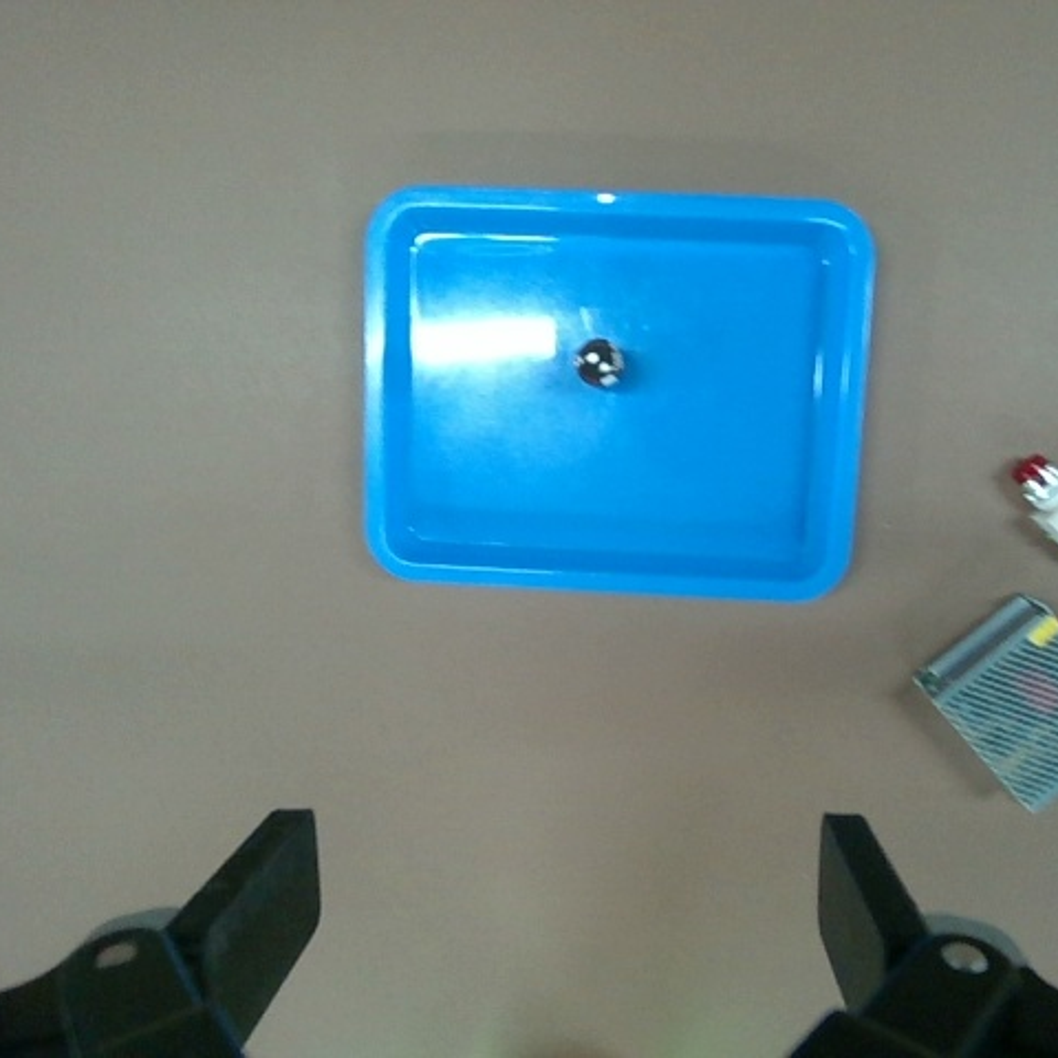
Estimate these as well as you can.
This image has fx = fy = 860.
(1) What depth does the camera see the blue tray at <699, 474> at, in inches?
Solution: 23.7 inches.
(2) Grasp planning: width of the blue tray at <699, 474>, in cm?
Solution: Roughly 33.3 centimetres.
